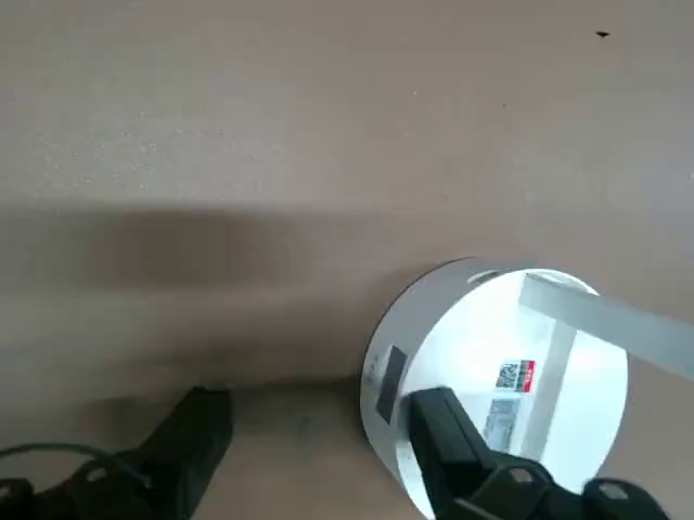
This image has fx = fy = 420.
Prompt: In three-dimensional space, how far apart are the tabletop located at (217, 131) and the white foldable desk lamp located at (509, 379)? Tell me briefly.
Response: Just about 156 millimeters.

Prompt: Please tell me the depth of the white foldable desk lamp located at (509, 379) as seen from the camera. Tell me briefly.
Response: Estimated at 181 millimeters.

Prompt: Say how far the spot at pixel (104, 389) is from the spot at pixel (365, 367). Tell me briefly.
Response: Just about 102 millimeters.

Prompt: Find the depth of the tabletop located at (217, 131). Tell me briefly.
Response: 155 millimeters.

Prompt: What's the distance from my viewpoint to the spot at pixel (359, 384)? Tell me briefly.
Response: Maybe 187 millimeters.

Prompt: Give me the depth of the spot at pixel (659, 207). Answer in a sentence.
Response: It's about 234 millimeters away.

